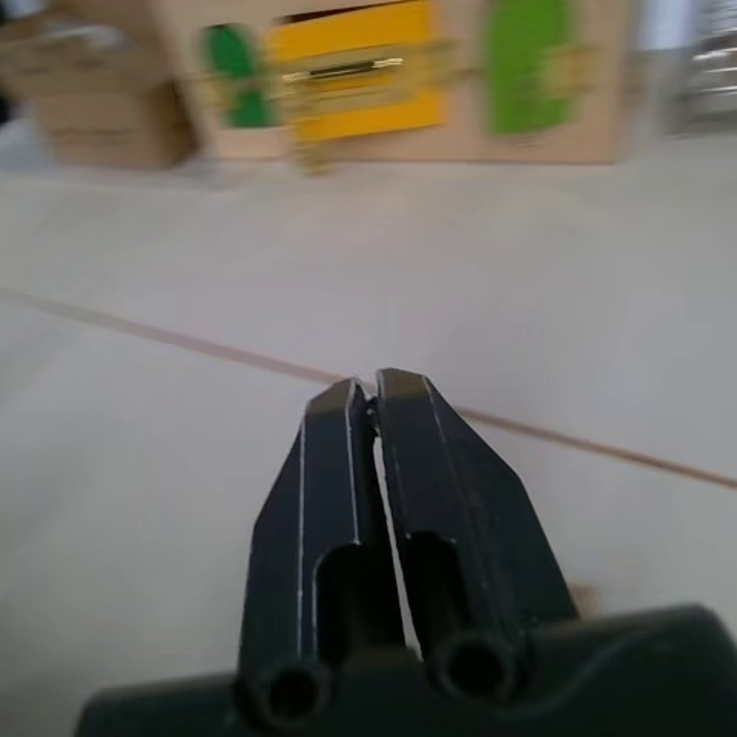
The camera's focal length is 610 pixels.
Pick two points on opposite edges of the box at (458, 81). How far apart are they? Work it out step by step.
Actual span ≈ 28.1 cm
Edge pixels: (181, 81), (628, 81)
Span in the image = 628 − 181 = 447 px
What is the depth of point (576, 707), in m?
0.049
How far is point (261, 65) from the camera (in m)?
0.378
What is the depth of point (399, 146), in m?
0.375
